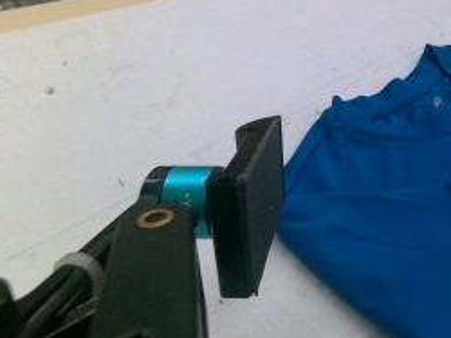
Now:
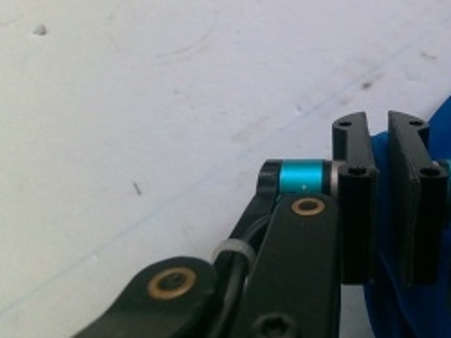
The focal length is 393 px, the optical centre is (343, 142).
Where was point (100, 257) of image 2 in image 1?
[93, 220]
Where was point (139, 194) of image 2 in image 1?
[123, 185]
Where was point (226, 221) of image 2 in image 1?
hidden
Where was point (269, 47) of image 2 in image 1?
[216, 105]
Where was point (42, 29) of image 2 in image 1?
[50, 90]
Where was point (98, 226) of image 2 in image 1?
[92, 204]
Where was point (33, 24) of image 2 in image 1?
[43, 87]
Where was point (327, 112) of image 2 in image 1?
hidden
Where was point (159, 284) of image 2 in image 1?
on the gripper
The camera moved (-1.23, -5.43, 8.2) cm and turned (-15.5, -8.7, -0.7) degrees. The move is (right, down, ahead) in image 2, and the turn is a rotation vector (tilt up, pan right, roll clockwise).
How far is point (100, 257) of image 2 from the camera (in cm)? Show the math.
In image 1: (93, 220)
Lens distortion: small
Without the rotation = (93, 220) rotated by (15.5, 8.7, 0.7) degrees = (173, 108)
Disparity in y = 108 - 257 = -149 px
Pixels from centre = 108 - 142 = -34 px
Depth = (focal length · move down - pixels from centre · move ahead) / disparity = (393 · (-5.43) - (-34) · 8.2) / (-149) = (-2133.99 - (-278.8)) / (-149) = -1855.19 / (-149) = 12.5 cm
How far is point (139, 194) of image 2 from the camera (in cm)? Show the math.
In image 1: (123, 185)
Lens distortion: small
Without the rotation = (123, 185) rotated by (15.5, 8.7, 0.7) degrees = (195, 76)
Disparity in y = 76 - 194 = -118 px
Pixels from centre = 76 - 142 = -66 px
Depth = (focal length · move down - pixels from centre · move ahead) / disparity = (393 · (-5.43) - (-66) · 8.2) / (-118) = (-2133.99 - (-541.2)) / (-118) = -1592.79 / (-118) = 13.5 cm
